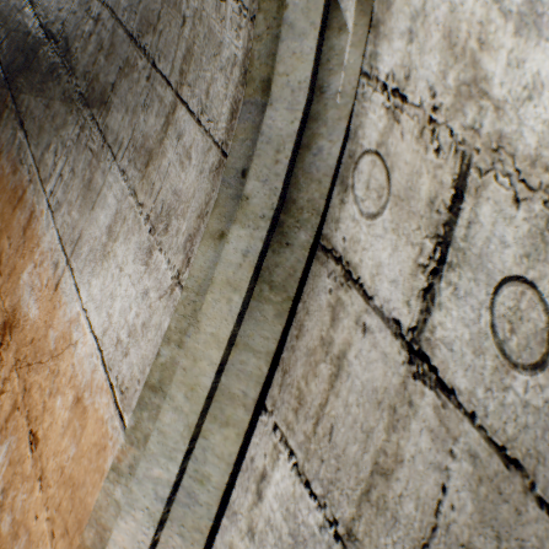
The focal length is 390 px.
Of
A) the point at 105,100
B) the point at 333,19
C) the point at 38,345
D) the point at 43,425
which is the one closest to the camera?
the point at 333,19

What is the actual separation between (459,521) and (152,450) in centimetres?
52

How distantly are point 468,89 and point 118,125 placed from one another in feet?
3.28

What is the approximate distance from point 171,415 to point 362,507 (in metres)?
0.37

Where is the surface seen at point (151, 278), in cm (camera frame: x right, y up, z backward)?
(-31, -1, -96)

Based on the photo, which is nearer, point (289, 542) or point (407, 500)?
point (407, 500)

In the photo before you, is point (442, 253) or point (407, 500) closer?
point (407, 500)

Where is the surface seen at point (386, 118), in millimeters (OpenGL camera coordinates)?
(199, 282, -753)

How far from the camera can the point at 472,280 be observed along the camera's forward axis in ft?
2.09

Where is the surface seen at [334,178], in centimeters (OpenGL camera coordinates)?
(11, 19, -79)

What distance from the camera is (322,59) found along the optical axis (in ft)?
2.68

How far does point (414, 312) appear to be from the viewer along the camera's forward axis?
0.67m

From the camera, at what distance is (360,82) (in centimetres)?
79

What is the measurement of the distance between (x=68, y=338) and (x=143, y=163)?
1.75 ft

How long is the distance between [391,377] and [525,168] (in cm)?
36

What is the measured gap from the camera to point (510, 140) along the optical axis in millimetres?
619

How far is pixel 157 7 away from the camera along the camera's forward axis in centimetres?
128

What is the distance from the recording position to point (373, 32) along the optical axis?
777 millimetres

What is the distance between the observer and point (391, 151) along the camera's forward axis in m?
0.74

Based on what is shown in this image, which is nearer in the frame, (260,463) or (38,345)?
(260,463)

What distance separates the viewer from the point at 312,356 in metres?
0.73

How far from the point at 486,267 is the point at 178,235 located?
661mm

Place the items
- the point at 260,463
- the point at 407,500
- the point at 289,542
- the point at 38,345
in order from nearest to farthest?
1. the point at 407,500
2. the point at 289,542
3. the point at 260,463
4. the point at 38,345
